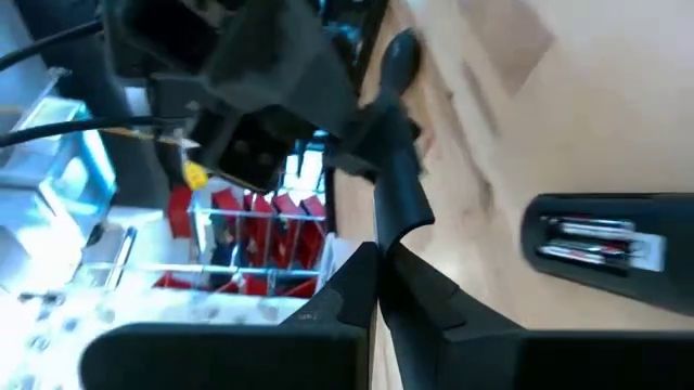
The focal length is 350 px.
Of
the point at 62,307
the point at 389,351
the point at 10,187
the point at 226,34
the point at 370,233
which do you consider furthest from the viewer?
the point at 10,187

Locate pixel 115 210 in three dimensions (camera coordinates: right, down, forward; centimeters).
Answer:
(-261.0, 14.4, 386.7)

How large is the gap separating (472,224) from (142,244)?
4104 millimetres

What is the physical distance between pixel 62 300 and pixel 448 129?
152.3cm

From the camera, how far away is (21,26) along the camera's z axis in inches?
119.39

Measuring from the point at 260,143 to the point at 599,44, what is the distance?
0.194m

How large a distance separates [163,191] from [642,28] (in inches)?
171.12

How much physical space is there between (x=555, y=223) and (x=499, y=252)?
59mm

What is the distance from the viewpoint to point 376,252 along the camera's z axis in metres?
0.096

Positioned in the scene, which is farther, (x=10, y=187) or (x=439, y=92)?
(x=10, y=187)

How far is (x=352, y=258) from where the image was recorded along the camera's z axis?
3.56 inches

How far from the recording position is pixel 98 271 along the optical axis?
3.414 metres

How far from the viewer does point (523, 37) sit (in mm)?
228

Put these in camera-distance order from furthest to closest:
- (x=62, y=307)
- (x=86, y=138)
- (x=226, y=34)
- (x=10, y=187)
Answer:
(x=86, y=138) → (x=10, y=187) → (x=62, y=307) → (x=226, y=34)

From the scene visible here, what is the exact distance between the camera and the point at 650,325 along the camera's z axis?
137mm

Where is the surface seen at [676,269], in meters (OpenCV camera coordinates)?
(0.117, 0.026, 0.125)

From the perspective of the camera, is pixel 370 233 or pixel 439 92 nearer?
pixel 439 92

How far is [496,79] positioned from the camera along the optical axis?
0.253m

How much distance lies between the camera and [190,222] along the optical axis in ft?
10.071

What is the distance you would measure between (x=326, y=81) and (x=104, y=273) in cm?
413.4

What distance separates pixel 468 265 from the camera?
0.264 meters

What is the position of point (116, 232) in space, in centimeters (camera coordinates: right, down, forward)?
(-248.6, 36.9, 369.9)
